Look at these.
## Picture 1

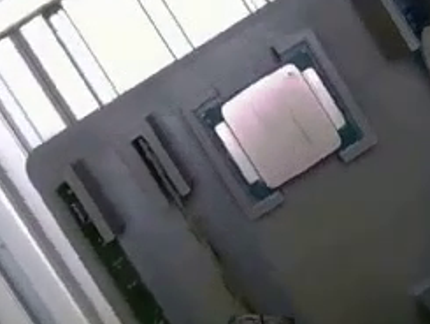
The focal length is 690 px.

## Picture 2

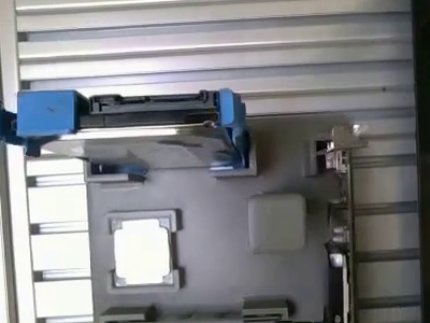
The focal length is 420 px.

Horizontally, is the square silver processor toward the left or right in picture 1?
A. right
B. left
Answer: A. right
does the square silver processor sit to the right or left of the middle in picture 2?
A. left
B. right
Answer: A. left
